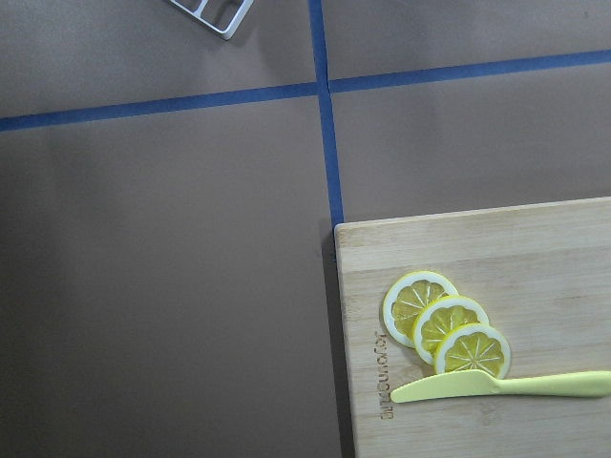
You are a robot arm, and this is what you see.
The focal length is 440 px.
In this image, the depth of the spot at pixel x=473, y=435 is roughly 352 mm.
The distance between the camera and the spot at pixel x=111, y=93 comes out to 348 mm.
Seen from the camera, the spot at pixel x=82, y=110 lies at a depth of 349 mm.
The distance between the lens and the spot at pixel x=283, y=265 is 357 mm.
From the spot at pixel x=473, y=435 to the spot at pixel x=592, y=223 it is 190 mm.
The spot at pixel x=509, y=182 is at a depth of 352 mm.
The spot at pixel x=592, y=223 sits 340 mm from the camera.
